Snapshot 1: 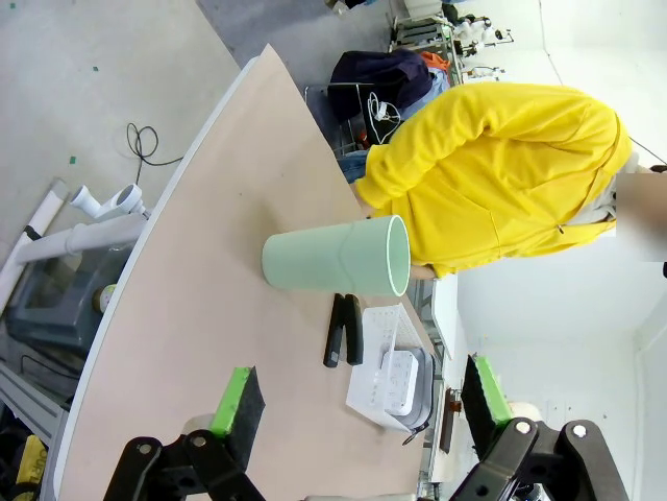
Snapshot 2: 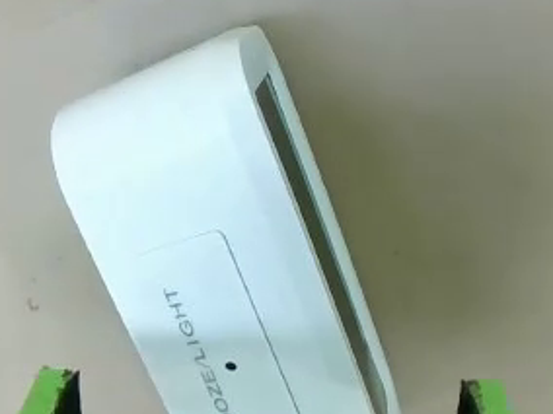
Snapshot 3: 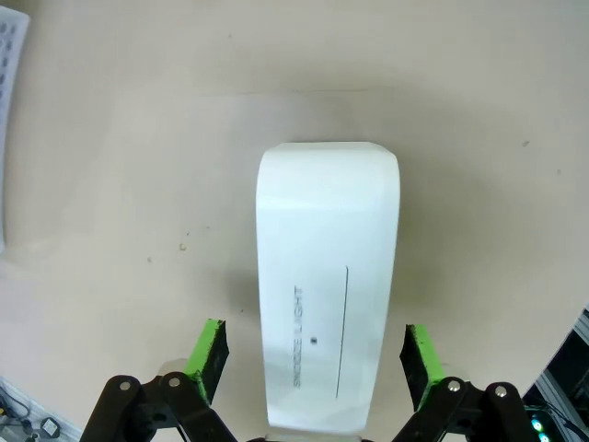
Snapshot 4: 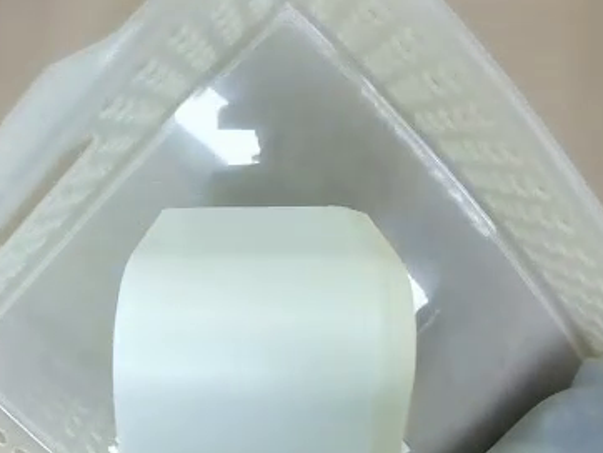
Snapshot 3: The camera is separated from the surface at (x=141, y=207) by 19.0 centimeters.
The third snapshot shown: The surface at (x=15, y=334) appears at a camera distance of 29.0 centimeters.
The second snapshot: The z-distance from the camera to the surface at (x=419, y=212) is 20.8 centimeters.
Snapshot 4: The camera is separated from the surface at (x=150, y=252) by 8.7 centimeters.
